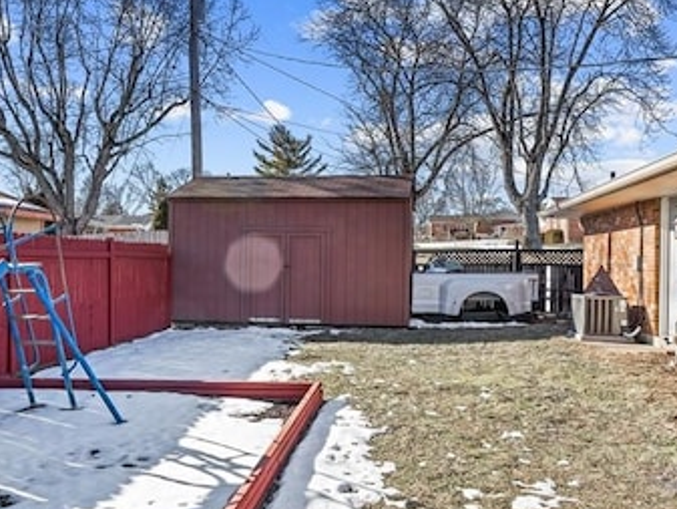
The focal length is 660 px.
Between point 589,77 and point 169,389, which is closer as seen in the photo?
point 169,389

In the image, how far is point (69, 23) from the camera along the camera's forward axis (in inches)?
606

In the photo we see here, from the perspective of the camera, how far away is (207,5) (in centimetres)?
1624

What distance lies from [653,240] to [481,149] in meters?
13.3

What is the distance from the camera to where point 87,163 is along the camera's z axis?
55.5ft

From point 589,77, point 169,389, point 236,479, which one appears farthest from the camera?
point 589,77

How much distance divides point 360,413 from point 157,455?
179cm

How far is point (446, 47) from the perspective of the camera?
20766mm

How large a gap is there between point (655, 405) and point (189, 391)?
13.4ft

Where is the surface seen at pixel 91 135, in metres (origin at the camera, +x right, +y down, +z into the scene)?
(-6.07, -2.92, 16.54)

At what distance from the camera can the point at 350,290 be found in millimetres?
12068

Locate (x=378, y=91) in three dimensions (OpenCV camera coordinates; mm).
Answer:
(1410, -5564, 22440)

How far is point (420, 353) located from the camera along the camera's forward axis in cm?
883

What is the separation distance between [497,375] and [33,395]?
4506mm

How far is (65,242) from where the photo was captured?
27.3ft

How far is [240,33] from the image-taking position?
57.7ft

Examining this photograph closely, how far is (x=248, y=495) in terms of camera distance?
3209 millimetres

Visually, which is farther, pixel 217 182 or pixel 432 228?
pixel 432 228

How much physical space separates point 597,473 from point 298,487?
181cm

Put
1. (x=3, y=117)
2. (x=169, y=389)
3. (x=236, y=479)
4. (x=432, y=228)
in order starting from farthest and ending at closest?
(x=432, y=228) → (x=3, y=117) → (x=169, y=389) → (x=236, y=479)

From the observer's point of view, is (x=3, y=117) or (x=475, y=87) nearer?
(x=3, y=117)

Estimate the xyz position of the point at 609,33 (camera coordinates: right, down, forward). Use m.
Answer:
(7.97, -6.48, 18.90)

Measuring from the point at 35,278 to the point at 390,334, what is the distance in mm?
7008
